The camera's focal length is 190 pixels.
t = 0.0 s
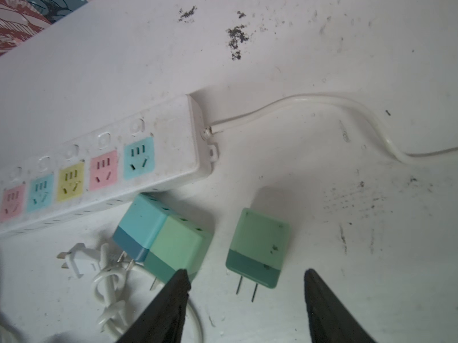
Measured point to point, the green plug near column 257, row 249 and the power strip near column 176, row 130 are 0.122m apart.
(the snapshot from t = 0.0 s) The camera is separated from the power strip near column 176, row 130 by 0.186m.
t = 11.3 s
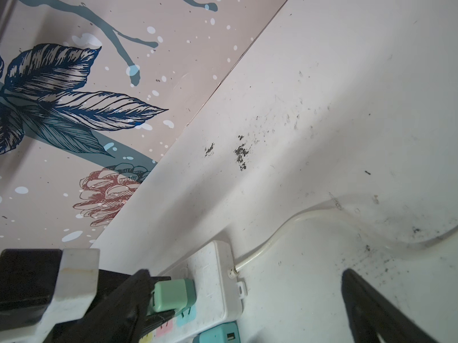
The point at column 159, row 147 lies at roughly 0.556m from the camera.
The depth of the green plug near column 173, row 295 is 0.209m.
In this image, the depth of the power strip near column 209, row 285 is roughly 0.219m.
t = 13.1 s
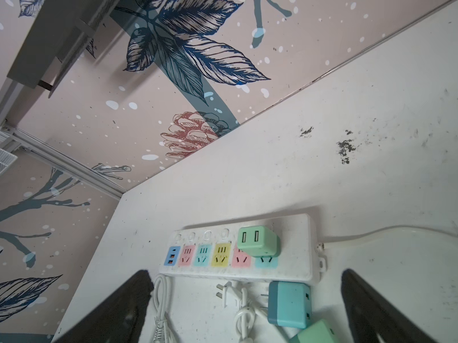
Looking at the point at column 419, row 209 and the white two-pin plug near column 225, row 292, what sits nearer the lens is the point at column 419, row 209.
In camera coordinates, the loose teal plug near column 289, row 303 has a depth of 0.216m.
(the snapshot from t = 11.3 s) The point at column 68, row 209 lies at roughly 0.603m from the camera.
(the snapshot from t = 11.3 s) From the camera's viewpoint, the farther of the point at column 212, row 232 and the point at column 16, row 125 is the point at column 16, row 125.
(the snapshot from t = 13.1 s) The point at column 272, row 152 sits 0.406m from the camera.
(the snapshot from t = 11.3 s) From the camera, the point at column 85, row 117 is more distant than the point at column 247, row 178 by 0.189m.
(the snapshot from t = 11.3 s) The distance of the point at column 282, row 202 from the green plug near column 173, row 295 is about 0.150m.
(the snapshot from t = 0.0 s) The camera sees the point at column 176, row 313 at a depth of 0.082m.
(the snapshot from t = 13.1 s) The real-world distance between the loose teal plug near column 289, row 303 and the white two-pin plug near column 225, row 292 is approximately 0.096m.
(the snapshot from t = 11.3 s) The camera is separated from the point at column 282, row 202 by 0.227m.
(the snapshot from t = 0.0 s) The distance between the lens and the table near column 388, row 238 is 0.137m.
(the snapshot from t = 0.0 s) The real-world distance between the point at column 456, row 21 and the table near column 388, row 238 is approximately 0.191m.
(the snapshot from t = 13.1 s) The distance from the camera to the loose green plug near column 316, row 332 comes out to 0.189m.
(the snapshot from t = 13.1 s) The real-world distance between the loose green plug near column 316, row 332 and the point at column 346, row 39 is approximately 0.517m.
